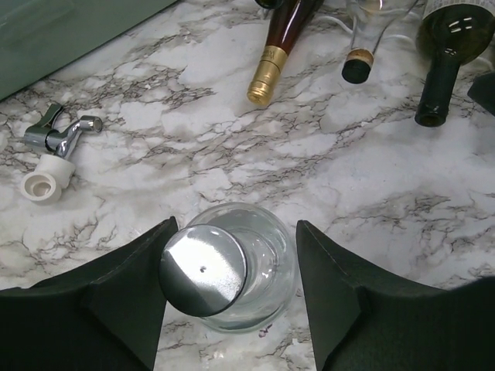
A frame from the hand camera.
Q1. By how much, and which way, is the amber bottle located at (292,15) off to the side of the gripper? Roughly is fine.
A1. 56 mm to the right or so.

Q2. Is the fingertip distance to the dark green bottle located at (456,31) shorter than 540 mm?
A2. yes

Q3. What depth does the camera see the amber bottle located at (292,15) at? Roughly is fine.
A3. I'd estimate 348 mm.

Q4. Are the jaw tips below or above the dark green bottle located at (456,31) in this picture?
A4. The jaw tips appear below the dark green bottle located at (456,31) in the picture.

